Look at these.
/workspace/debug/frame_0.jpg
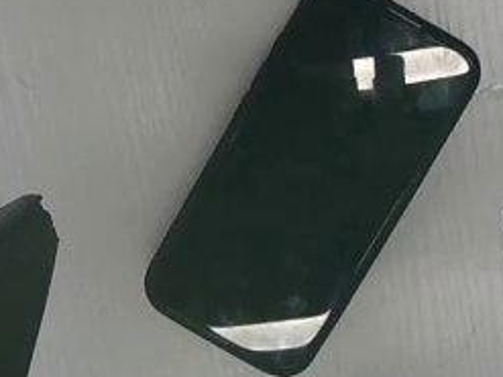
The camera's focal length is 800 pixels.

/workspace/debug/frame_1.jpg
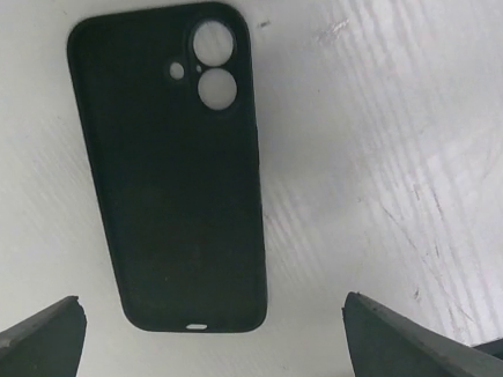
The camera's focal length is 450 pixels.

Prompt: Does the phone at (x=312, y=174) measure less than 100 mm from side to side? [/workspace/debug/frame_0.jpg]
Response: yes

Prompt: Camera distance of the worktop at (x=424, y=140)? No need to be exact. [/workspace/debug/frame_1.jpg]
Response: around 185 mm

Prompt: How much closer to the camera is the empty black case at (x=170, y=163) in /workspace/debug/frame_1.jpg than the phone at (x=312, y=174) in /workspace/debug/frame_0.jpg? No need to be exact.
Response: 109 mm

